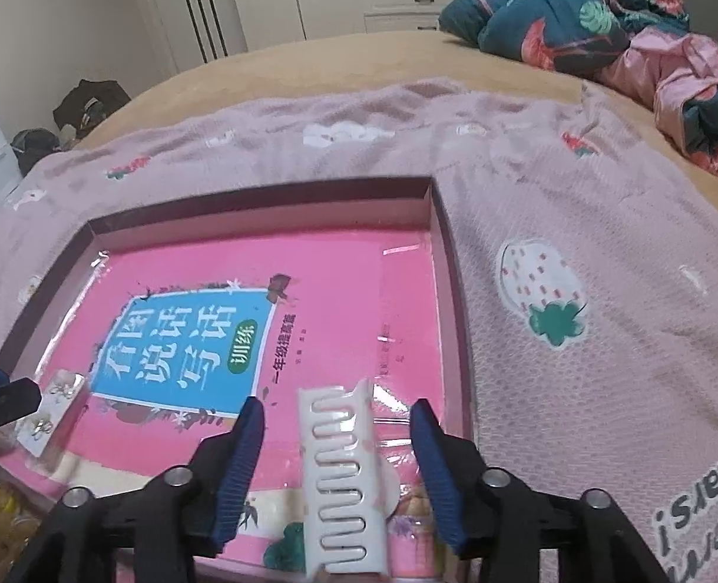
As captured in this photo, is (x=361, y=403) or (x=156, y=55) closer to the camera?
(x=361, y=403)

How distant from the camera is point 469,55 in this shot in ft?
2.567

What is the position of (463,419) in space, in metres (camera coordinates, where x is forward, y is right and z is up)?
(0.129, 0.041, -0.048)

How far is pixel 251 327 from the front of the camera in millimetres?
199

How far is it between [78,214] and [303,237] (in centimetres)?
30.0

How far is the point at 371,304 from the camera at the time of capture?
20.6cm

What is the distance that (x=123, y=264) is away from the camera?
26.6cm

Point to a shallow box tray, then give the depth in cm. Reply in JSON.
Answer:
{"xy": [449, 261], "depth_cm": 18.3}

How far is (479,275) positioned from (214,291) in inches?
6.49

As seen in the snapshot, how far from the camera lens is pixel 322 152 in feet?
1.081

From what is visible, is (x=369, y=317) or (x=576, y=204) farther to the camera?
(x=576, y=204)

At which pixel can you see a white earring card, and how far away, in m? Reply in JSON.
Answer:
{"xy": [45, 423], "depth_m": 0.149}

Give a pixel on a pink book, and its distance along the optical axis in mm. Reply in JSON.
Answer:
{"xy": [221, 266], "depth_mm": 243}

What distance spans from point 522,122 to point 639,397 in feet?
1.117

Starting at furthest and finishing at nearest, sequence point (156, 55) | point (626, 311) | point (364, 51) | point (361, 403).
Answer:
1. point (156, 55)
2. point (364, 51)
3. point (626, 311)
4. point (361, 403)

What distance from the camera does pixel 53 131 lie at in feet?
4.462

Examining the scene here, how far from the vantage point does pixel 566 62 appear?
2.098ft

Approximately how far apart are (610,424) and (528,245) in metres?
0.121

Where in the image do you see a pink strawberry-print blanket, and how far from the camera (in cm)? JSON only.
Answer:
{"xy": [605, 237], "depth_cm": 20.9}

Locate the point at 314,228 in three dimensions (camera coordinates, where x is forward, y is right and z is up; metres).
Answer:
(0.257, -0.031, 0.045)

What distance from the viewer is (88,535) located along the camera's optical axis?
0.045 metres
